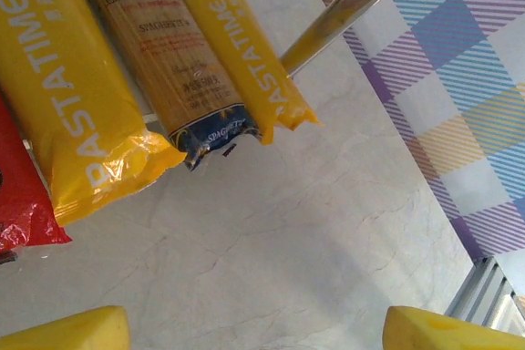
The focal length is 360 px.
Up/down (gripper camera) from the gripper's centerline to the yellow pasta pack at pixel 33,25:
Up
the yellow pasta pack at pixel 33,25 L/R of the jaws:
Left
distance from fingertips to the yellow pasta box at pixel 219,7:
30.7 centimeters
